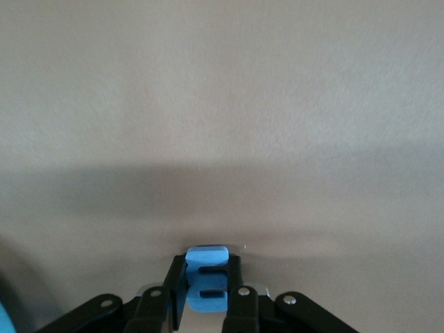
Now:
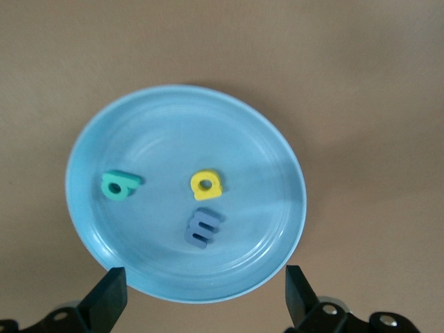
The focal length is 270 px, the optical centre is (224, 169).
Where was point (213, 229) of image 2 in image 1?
out of view
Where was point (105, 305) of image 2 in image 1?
on the gripper
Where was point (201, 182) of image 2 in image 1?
out of view
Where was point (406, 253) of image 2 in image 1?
out of view
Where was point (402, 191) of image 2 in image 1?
out of view
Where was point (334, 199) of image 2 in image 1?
out of view
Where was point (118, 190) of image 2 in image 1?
out of view
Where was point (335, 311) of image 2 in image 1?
on the gripper
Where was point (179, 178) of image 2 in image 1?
out of view
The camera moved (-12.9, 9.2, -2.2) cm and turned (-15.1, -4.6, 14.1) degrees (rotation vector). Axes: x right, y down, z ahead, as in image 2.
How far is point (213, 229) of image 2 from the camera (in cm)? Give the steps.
Match in image 1: out of view, so can't triangulate
Depth ≈ 24.7 cm
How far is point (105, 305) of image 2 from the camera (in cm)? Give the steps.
Match in image 1: it moves with the camera, so can't triangulate
Depth ≈ 12.3 cm
